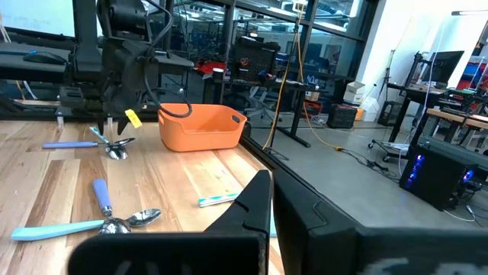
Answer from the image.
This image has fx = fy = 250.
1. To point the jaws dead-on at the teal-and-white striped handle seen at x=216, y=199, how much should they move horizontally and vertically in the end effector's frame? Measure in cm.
Left: 6.4 centimetres, then down: 18.0 centimetres
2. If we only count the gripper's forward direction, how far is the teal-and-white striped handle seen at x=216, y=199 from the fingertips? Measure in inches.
About 9.7 inches
